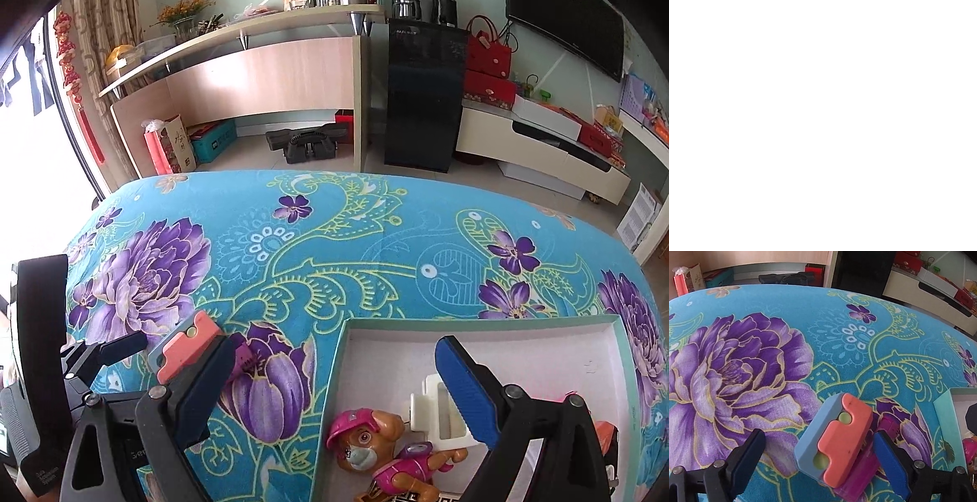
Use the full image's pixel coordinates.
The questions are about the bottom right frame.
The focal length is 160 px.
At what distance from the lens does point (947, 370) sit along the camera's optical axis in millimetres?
195

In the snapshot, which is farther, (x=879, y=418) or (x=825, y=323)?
(x=825, y=323)

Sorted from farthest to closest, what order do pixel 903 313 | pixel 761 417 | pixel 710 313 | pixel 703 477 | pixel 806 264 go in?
pixel 806 264 → pixel 903 313 → pixel 710 313 → pixel 761 417 → pixel 703 477

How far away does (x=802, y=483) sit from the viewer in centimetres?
9.7

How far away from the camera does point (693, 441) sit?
0.314 ft

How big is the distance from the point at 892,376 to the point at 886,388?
19 millimetres

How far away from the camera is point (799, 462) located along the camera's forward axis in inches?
3.60

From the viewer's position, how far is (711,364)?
0.143m

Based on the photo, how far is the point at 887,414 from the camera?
0.471 ft

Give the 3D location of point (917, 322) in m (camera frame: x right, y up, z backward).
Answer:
(0.175, 0.102, -0.247)

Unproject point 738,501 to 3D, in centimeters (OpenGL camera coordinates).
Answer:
(-6.2, -9.0, -7.8)

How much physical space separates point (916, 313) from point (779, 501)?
0.366 m

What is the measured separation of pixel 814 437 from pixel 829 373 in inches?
2.75

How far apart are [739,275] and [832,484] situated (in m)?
1.727

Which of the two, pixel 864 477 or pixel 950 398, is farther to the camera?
pixel 950 398

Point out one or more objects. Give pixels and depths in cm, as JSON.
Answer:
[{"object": "toy block", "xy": [836, 443], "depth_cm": 10.3}, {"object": "table", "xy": [768, 312], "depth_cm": 20.2}]

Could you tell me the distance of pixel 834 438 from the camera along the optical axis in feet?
0.342

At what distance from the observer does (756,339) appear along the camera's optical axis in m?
0.170
